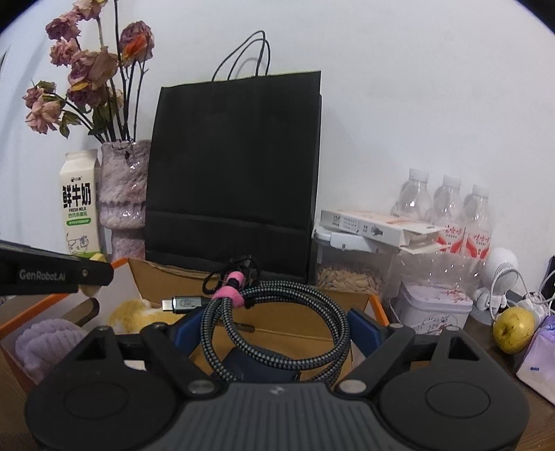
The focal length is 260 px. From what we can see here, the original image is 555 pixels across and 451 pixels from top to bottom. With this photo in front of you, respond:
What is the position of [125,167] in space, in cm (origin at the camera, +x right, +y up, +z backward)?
(-24.4, 13.1, -34.4)

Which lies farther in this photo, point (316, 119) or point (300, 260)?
point (300, 260)

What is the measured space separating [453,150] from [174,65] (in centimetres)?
55.7

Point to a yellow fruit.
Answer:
[513, 330]

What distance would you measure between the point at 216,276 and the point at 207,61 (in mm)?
408

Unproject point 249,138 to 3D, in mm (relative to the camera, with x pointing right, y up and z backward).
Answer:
(-37, 143, -306)

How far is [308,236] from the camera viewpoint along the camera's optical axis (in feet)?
1.04

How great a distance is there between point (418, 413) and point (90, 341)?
99mm

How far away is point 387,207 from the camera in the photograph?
15.74 inches

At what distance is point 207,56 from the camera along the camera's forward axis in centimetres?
38.1

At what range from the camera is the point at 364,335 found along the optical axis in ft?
0.37

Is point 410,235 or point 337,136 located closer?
point 410,235

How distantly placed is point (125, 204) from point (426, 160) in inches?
19.81

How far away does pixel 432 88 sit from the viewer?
0.32 metres

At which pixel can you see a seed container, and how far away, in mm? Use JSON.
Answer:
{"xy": [350, 274], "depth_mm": 335}

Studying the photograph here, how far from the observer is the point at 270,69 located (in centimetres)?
37.2

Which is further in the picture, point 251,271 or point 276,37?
point 276,37

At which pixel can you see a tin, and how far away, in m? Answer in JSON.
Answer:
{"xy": [434, 309], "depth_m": 0.285}

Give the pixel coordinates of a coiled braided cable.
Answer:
(278, 312)

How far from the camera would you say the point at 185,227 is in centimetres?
35.8

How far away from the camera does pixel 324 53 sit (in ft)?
1.13
